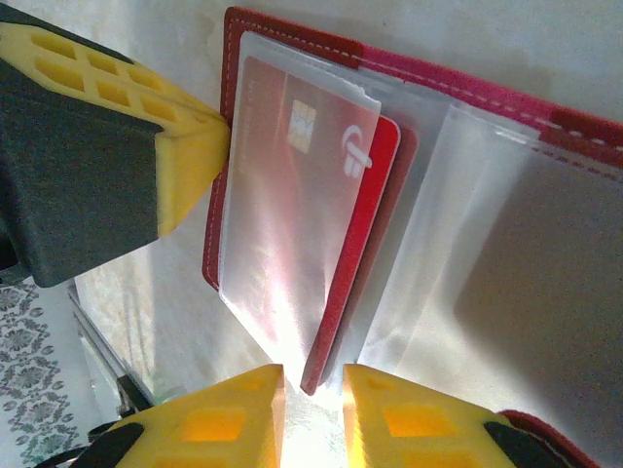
Input: pointing at the red credit card at column 376, row 191: required horizontal and vertical move
(in centimetres) No need to be exact.
Output: right: 1 centimetre; up: 5 centimetres
Input: How far ahead of the fingertips is the red credit card at column 376, row 191, measured along the gripper's pointing direction? (in centimetres) No need to be exact.
Output: about 1 centimetre
